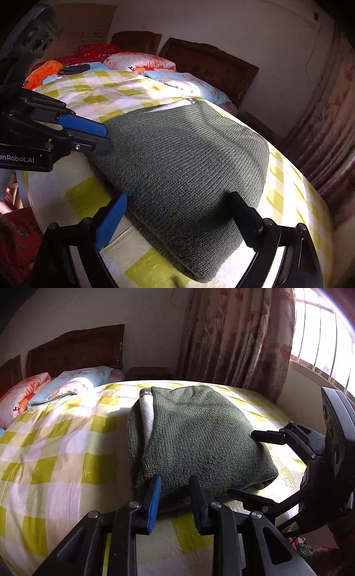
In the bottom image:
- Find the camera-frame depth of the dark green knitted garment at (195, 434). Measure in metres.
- approx. 0.170 metres
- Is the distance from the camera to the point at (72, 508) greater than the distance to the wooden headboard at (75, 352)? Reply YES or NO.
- NO
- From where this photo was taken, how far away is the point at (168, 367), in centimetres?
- approx. 169.1 centimetres
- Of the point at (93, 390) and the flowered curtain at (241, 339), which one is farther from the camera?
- the flowered curtain at (241, 339)
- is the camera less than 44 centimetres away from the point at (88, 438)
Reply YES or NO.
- YES
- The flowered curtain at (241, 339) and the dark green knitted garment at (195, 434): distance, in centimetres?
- approx. 87.2 centimetres
